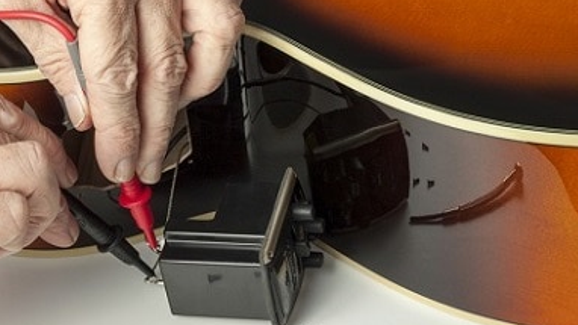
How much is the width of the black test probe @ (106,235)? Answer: Roughly 0.4 inches
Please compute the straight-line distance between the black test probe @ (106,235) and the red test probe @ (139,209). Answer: Roughly 0.7 inches
